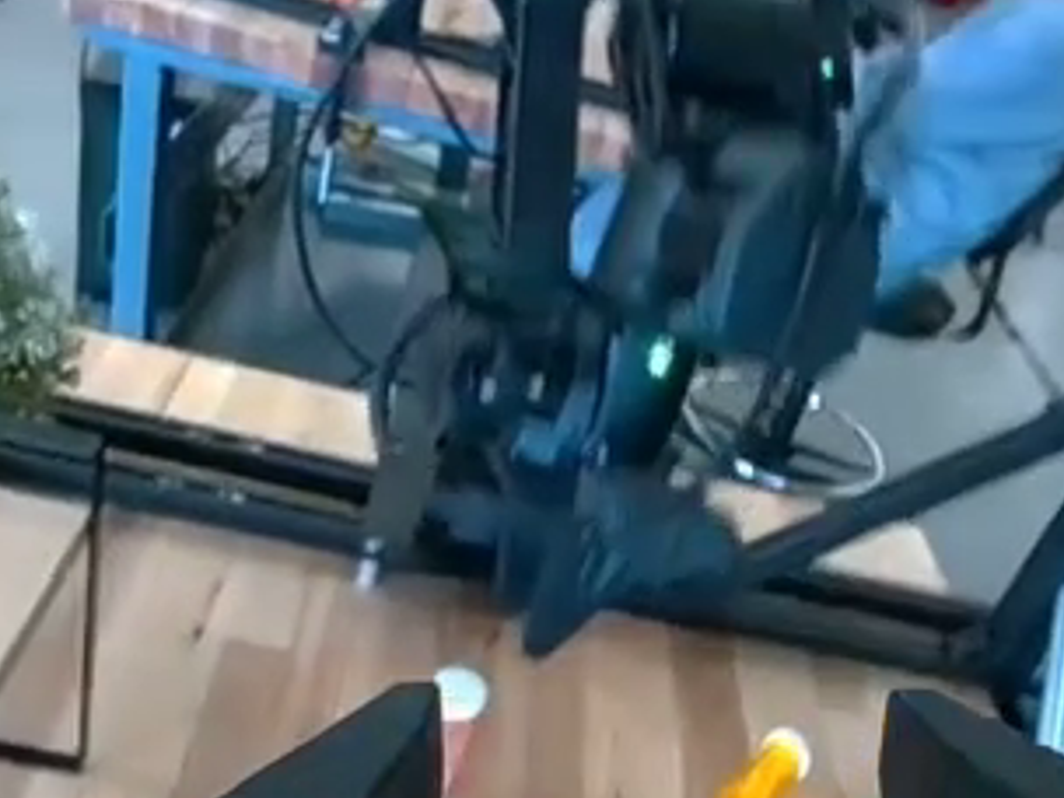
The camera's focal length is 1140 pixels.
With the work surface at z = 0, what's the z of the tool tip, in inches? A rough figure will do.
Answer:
Approx. 14 inches.
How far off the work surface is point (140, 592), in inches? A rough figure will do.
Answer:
Approx. 0 inches.
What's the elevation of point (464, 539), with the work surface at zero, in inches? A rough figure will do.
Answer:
Approx. 1 inch.
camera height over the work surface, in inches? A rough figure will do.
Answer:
Approx. 17 inches.
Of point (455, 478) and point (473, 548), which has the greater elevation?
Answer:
Point (455, 478).
